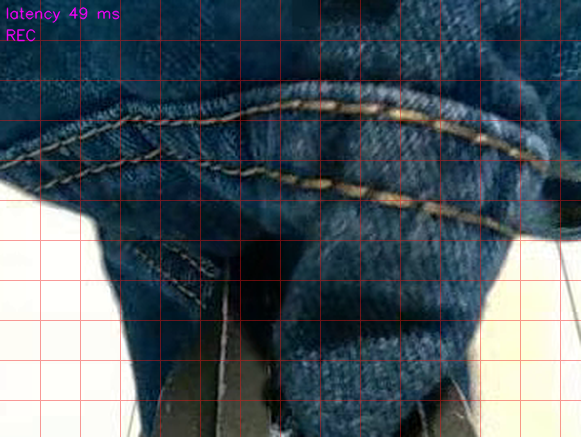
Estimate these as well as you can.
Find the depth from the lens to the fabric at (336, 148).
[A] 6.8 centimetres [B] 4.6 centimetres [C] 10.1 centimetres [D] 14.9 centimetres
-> [A] 6.8 centimetres
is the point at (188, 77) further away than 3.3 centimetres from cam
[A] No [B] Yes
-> [B] Yes
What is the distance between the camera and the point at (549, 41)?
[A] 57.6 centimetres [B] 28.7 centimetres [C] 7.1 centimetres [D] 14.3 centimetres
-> [C] 7.1 centimetres
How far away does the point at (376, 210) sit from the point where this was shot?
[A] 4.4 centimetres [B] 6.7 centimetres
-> [B] 6.7 centimetres
